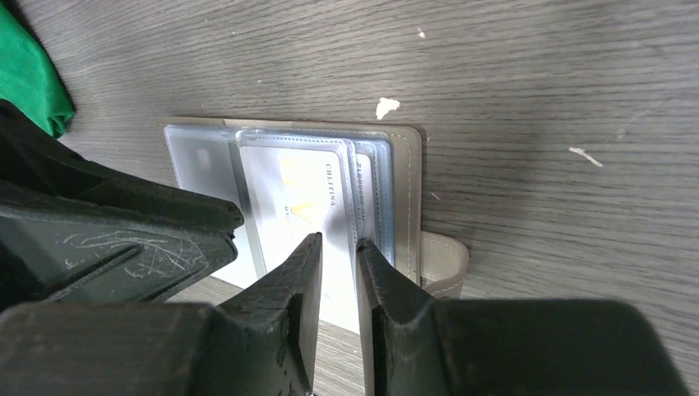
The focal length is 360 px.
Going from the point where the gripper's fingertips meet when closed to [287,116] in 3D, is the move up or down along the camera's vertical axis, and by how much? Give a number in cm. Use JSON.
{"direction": "up", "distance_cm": 5.6}

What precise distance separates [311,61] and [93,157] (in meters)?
0.244

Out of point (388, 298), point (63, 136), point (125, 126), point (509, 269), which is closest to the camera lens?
point (388, 298)

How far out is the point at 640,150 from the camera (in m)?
0.094

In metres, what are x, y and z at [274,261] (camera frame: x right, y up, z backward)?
(-0.040, -0.033, -0.200)

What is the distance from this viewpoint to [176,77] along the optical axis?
189 mm

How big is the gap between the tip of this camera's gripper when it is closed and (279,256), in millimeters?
57

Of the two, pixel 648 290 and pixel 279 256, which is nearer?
pixel 648 290

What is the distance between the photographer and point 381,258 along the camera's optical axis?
0.373 feet

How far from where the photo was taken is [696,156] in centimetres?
8.8

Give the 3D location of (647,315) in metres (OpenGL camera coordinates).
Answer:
(0.093, -0.035, -0.109)

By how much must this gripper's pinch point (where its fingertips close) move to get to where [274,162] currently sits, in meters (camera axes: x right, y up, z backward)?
(-0.030, 0.036, -0.017)

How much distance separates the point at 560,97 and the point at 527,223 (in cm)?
4.1

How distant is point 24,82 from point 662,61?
376 millimetres

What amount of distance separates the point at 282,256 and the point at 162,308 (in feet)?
0.529

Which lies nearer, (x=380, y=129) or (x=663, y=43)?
(x=663, y=43)

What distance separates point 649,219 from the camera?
99 millimetres

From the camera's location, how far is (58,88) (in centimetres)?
26.3

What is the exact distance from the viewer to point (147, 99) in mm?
213

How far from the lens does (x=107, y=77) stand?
228mm

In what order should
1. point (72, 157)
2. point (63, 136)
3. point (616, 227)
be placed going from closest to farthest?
point (616, 227) < point (72, 157) < point (63, 136)

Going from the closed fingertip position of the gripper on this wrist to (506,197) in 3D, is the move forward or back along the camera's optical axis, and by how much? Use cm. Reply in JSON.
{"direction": "back", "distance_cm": 3.1}

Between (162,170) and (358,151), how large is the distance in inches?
6.29

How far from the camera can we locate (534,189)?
11.2 cm

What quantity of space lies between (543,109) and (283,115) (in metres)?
0.102

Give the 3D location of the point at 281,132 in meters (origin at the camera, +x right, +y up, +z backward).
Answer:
(-0.028, 0.031, -0.159)

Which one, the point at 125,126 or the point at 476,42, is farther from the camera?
the point at 125,126
